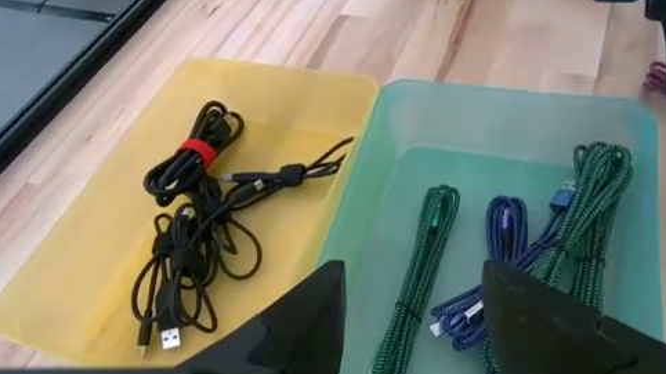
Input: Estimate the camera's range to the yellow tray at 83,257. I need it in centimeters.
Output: Estimated at 34.7 cm.
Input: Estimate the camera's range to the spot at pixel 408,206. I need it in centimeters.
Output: Estimated at 34.9 cm.
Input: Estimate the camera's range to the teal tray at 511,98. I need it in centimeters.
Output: Estimated at 30.8 cm.
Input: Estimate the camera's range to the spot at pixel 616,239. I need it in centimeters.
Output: Estimated at 28.4 cm.
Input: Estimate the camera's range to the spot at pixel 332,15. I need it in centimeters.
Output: Estimated at 52.0 cm.
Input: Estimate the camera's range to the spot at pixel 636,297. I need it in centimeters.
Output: Estimated at 24.9 cm.
